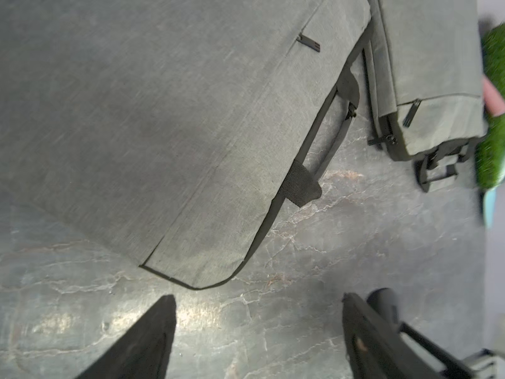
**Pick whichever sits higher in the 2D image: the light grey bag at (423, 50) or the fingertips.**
the light grey bag at (423, 50)

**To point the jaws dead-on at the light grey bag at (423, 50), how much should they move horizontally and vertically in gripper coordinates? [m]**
right: 0.229, then up: 0.113

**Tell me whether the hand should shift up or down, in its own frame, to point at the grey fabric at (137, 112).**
up

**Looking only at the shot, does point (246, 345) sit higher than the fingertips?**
no

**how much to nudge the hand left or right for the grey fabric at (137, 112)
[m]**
left: 0.077

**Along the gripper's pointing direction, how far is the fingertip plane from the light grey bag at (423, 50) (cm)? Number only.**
27.2

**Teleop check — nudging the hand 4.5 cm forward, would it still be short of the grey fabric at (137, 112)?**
yes

